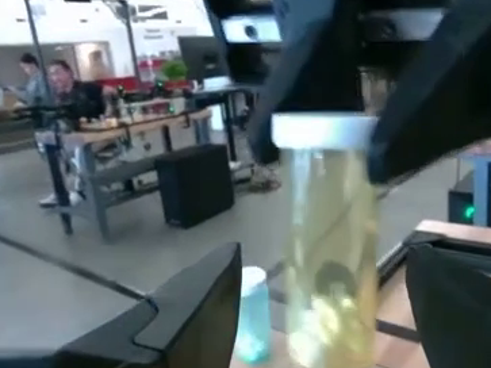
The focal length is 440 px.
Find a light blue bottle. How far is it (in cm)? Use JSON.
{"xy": [254, 315], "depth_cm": 29.6}
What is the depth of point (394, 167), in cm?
10.3
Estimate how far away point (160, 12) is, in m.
5.17
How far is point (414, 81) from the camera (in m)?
0.11
